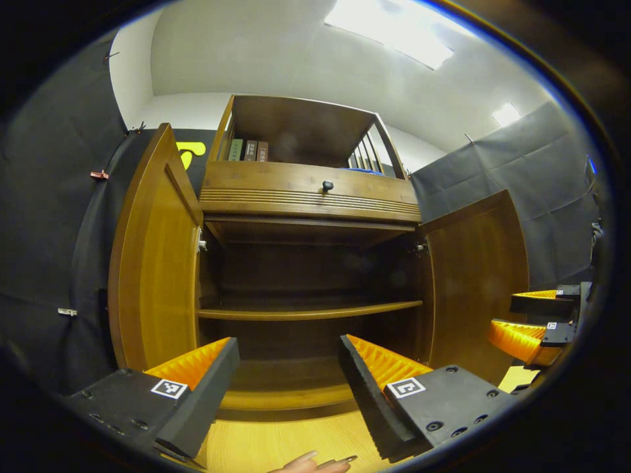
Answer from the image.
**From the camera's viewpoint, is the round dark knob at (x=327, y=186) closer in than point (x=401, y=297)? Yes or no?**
Yes

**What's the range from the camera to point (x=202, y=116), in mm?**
1450 mm, roughly.

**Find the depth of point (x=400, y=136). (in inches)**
It's 89.0 in away.

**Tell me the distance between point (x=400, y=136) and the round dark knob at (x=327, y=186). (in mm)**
2473 mm or so.

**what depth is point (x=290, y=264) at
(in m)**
0.728 m or so.

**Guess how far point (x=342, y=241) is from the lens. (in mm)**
688 mm from the camera.

